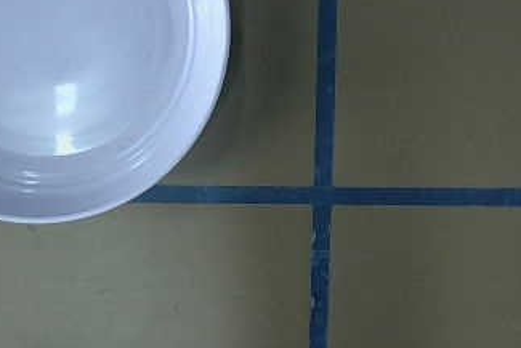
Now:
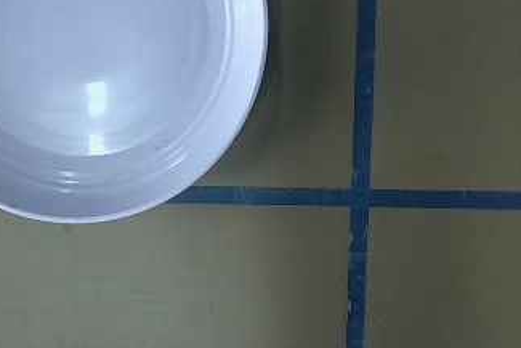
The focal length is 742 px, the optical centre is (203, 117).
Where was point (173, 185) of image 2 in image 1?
[137, 184]
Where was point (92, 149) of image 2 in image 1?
[57, 149]
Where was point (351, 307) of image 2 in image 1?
[315, 303]
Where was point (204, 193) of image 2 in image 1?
[168, 192]
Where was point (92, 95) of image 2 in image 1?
[55, 95]
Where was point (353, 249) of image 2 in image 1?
[316, 246]
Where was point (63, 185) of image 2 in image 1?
[26, 185]
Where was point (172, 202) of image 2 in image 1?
[136, 202]
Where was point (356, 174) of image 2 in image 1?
[319, 172]
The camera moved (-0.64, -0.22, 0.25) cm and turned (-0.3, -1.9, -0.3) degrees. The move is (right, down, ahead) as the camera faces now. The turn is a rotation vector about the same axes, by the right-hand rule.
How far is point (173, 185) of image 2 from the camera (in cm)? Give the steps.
Match in image 1: (137, 184)
Lens distortion: small
Without the rotation = (137, 184) rotated by (0.3, 1.9, 0.3) degrees = (161, 180)
Disparity in x = 161 - 173 = -12 px
Pixels from centre = 161 - 203 = -42 px
Depth = (focal length · move right - pixels from centre · move ahead) / disparity = (742 · (-0.64) - (-42) · 0.25) / (-12) = (-474.88 - (-10.5)) / (-12) = -464.38 / (-12) = 38.7 cm
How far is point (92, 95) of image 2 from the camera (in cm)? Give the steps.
Match in image 1: (55, 95)
Lens distortion: small
Without the rotation = (55, 95) rotated by (0.3, 1.9, 0.3) degrees = (81, 91)
Disparity in x = 81 - 92 = -11 px
Pixels from centre = 81 - 203 = -122 px
Depth = (focal length · move right - pixels from centre · move ahead) / disparity = (742 · (-0.64) - (-122) · 0.25) / (-11) = (-474.88 - (-30.5)) / (-11) = -444.38 / (-11) = 40.4 cm
